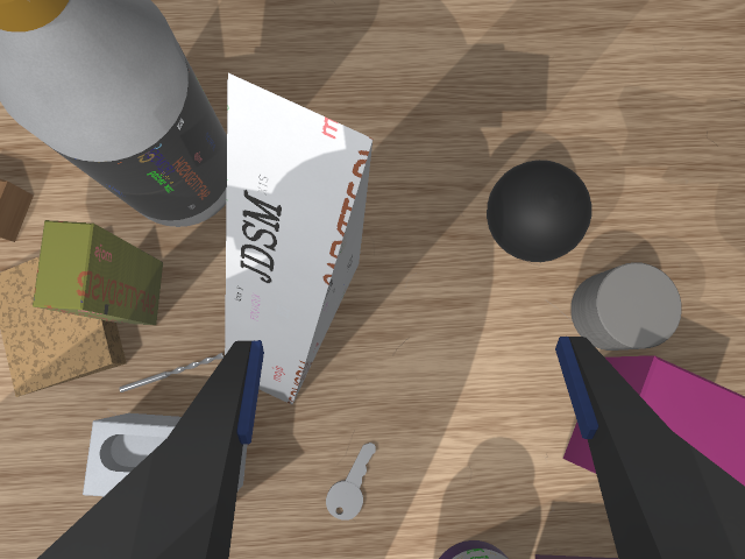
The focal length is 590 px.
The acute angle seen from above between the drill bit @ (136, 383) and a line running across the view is 19 degrees.
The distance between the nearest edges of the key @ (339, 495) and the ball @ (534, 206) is 5.0 inches.
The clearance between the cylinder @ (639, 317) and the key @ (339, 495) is 5.1 inches.
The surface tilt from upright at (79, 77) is 29 degrees.
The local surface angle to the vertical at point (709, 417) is 90 degrees.
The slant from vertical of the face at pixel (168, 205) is 0 degrees.
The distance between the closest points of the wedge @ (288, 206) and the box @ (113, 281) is 1.8 inches.
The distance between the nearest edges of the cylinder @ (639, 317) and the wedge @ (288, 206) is 4.8 inches.
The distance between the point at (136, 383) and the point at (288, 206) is 7.2 inches.
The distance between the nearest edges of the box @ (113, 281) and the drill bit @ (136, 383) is 1.0 inches.
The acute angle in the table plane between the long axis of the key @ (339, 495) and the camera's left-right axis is 54 degrees.
